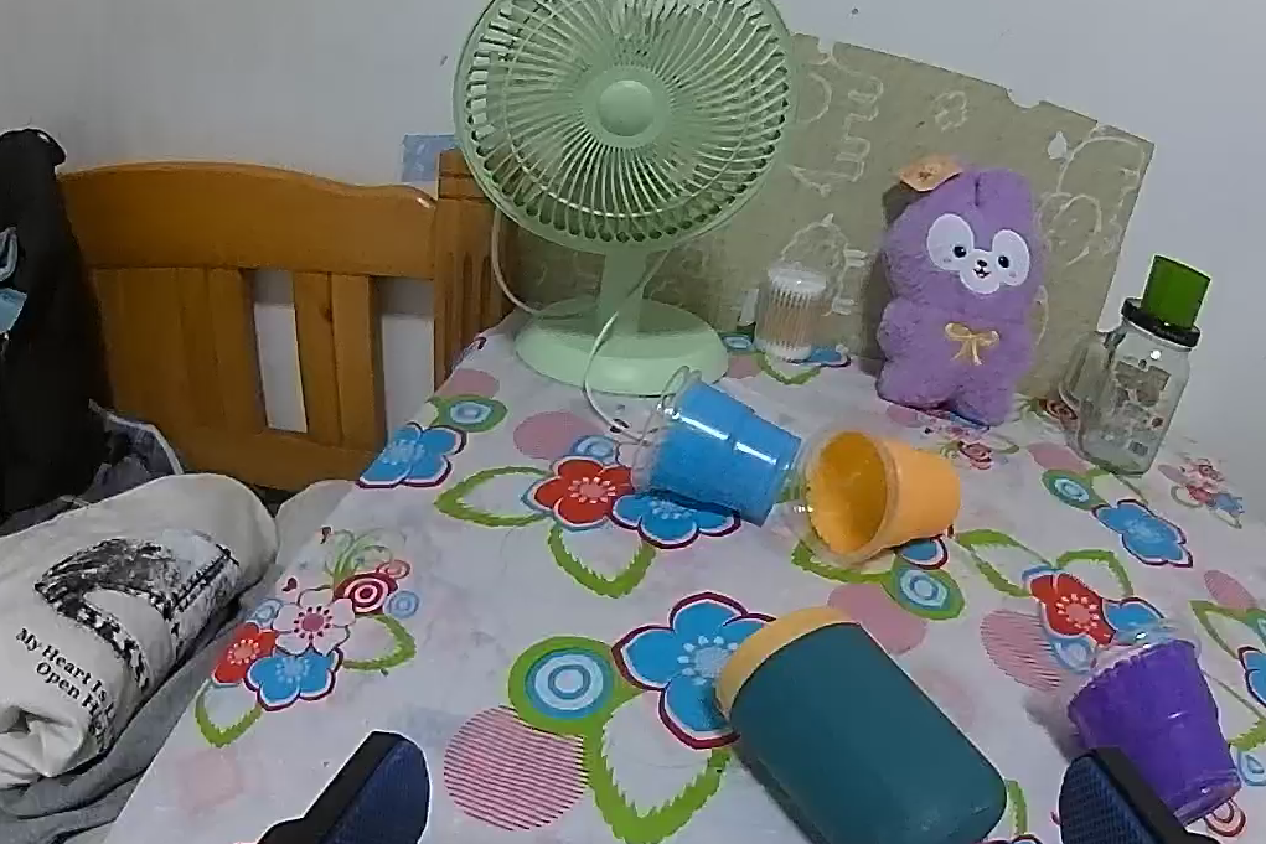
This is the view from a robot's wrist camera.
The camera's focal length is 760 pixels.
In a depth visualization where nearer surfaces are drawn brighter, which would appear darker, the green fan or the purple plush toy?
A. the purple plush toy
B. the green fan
A
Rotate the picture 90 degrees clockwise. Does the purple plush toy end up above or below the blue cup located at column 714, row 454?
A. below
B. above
A
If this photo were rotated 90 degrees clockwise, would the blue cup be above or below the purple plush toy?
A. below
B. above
B
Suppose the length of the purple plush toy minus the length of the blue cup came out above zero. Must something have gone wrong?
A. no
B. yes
A
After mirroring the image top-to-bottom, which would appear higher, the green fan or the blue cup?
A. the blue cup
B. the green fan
A
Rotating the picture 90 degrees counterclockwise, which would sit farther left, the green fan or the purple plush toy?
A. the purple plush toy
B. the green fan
B
